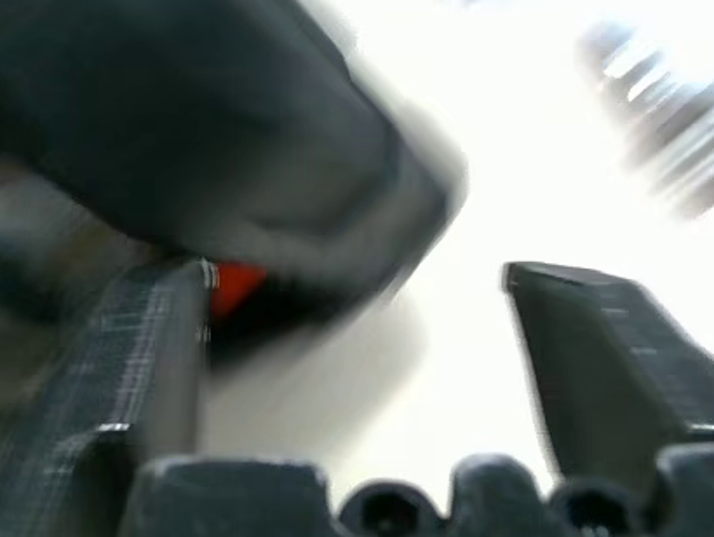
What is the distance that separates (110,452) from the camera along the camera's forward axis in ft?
0.202

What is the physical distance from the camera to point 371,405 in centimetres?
19.3

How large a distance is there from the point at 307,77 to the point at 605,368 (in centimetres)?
8.3

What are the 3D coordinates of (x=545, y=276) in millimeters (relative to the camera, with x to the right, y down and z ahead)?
(25, 1, 93)

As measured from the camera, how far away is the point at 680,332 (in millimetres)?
75

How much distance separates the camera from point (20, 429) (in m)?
0.062

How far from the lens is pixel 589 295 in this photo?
8.2cm

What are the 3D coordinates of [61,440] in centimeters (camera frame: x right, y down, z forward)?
(-2.7, 1.6, 6.1)

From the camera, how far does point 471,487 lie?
0.203ft

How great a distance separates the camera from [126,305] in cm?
7.8

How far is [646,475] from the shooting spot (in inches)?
2.70

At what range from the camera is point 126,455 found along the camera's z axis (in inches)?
2.44

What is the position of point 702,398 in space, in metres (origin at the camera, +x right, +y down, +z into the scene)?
(0.033, 0.012, 0.067)

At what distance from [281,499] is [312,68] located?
97 millimetres
